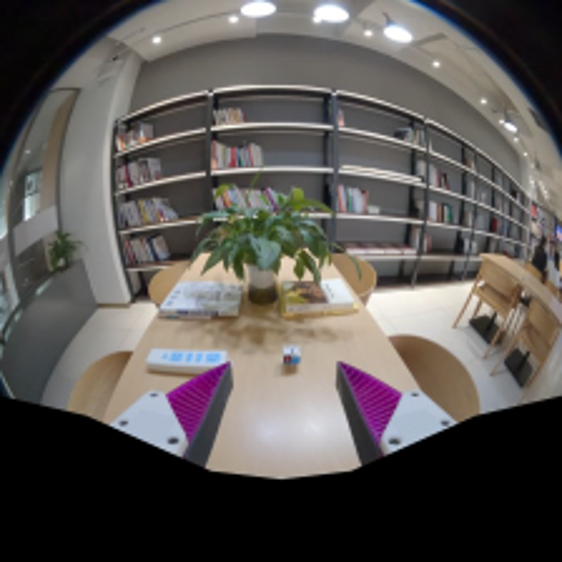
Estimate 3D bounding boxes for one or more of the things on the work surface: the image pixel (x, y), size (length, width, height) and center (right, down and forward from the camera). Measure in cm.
- small puzzle cube: [292, 355], [3.2, 2.0, 5.0], [2.3, 16.6, 44.3] cm

